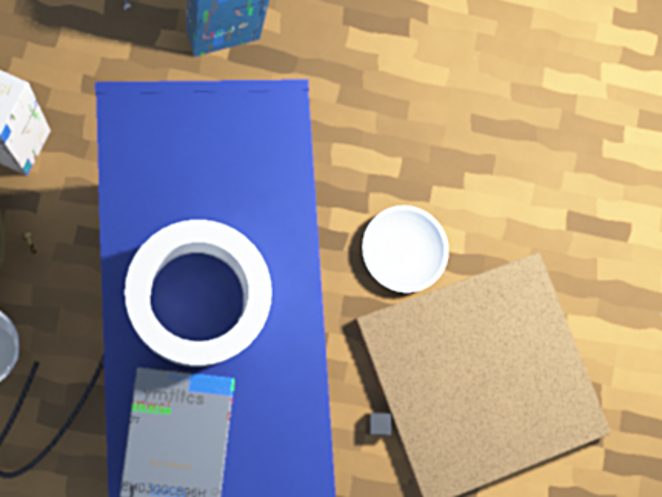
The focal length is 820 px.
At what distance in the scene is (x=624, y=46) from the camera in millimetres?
1143

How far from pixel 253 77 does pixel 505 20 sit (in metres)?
0.35

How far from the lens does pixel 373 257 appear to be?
1016 millimetres

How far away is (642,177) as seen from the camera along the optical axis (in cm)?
111.5

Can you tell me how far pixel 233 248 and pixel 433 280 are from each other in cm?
44.6

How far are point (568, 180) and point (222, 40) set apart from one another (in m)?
0.48

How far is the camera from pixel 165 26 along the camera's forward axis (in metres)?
1.03

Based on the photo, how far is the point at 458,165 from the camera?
1.07 metres

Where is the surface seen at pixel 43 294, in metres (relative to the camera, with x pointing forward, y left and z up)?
(0.942, 0.338, -0.054)

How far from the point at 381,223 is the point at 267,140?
0.36 m

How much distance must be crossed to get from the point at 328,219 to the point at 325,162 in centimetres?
7.3

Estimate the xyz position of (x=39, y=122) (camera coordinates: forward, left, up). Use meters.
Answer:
(0.919, 0.334, 0.145)

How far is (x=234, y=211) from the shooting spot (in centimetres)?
66.8

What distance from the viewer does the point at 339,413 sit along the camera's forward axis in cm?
98.4

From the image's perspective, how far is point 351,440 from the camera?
981mm

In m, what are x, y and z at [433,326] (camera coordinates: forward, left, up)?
(1.000, -0.123, -0.095)

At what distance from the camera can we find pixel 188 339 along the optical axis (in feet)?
2.11
